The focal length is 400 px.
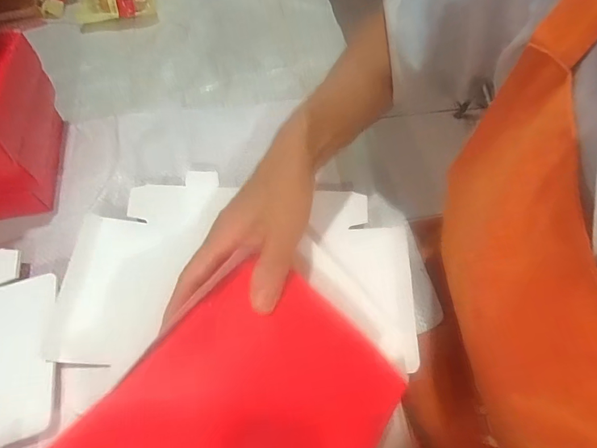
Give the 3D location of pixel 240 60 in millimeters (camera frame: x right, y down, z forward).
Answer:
(-79, -224, 532)

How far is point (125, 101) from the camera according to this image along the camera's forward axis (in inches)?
19.00

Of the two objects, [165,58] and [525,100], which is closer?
[525,100]

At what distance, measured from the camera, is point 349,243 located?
14.69 inches

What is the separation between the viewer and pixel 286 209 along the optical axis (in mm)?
252

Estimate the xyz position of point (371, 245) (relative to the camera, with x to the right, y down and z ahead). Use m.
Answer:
(0.068, 0.019, 0.369)

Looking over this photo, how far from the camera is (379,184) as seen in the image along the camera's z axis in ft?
1.655

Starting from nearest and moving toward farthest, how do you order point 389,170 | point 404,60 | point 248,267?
point 248,267 → point 404,60 → point 389,170

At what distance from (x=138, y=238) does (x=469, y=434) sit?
336mm

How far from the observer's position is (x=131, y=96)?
0.488 metres

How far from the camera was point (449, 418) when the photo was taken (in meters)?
0.343

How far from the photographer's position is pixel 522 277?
18.7 cm

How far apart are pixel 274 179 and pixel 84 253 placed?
208 millimetres

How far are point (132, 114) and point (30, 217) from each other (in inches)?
6.18

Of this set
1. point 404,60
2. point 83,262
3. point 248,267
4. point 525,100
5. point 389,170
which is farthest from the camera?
point 389,170

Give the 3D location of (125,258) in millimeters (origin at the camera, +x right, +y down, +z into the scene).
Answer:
(-158, 30, 366)

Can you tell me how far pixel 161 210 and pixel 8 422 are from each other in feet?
0.649

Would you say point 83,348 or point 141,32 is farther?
point 141,32

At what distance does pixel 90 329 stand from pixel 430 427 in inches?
11.95

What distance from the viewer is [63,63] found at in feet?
1.749

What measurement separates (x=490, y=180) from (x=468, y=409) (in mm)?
211

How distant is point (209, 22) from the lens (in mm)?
580

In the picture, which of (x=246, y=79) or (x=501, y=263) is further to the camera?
(x=246, y=79)
